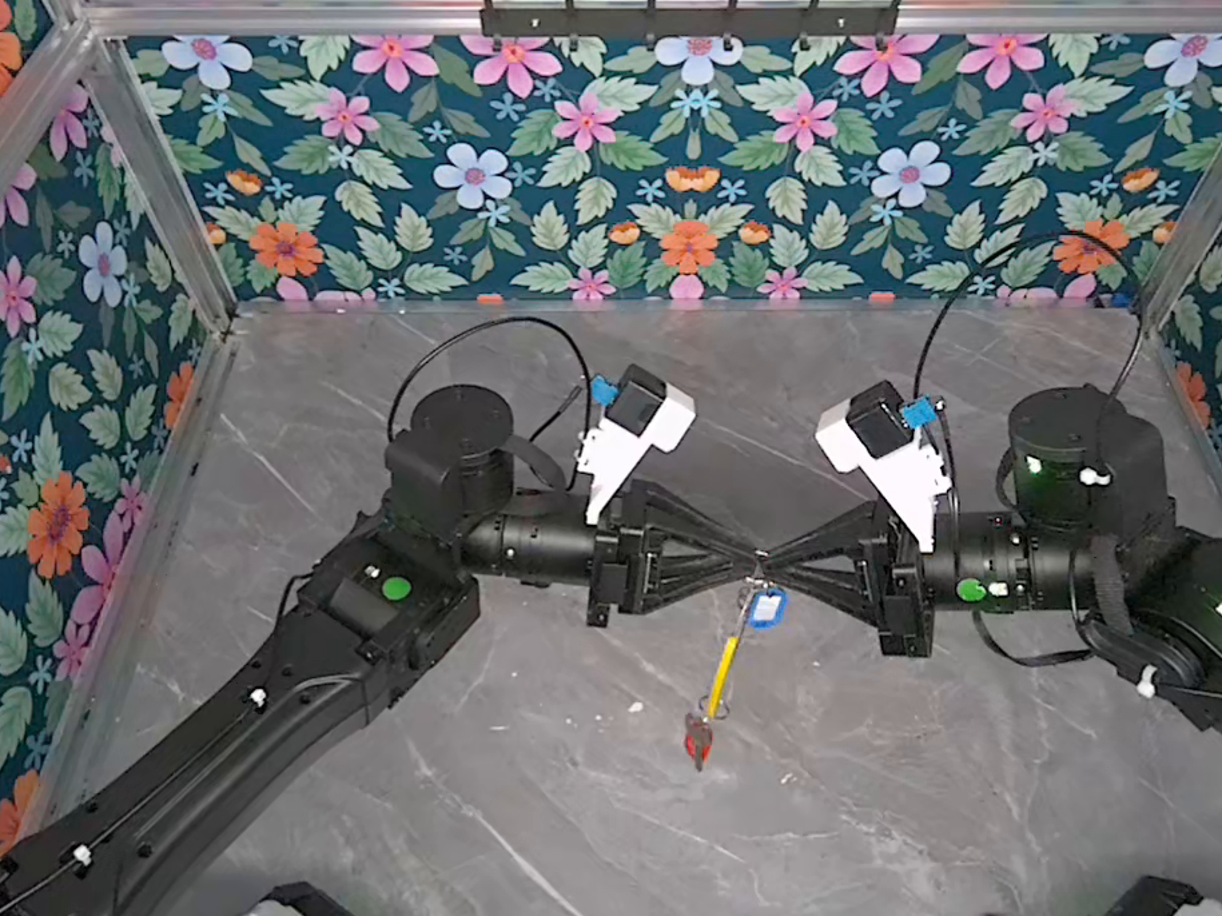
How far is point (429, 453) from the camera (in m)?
0.530
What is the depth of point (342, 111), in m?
1.052
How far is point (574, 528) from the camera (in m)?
0.588
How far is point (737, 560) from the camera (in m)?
0.602
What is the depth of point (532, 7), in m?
0.949
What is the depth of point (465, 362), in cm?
117.8
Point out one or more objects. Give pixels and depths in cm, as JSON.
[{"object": "black hook rail", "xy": [812, 19], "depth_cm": 93.3}]
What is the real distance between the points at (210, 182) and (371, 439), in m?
0.356
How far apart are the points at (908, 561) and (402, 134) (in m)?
0.779
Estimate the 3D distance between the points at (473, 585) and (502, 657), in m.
0.410
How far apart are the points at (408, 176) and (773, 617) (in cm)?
70.3
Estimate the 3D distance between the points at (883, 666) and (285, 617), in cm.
60.1
